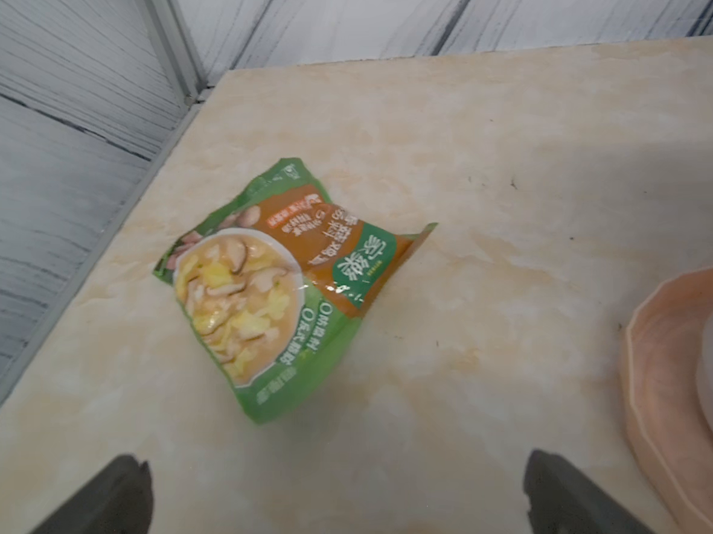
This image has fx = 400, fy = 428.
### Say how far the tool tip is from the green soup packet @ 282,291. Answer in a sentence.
The green soup packet @ 282,291 lies roughly 12.4 cm from the fingertips.

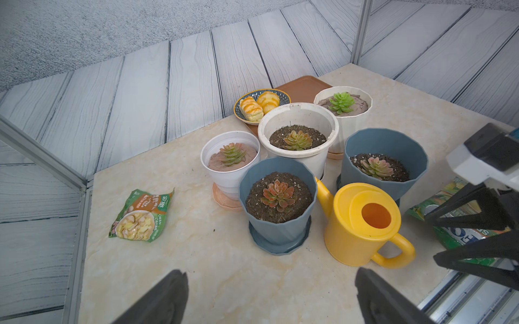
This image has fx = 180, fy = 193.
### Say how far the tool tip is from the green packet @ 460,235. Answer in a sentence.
The green packet @ 460,235 lies roughly 43.1 cm from the fingertips.

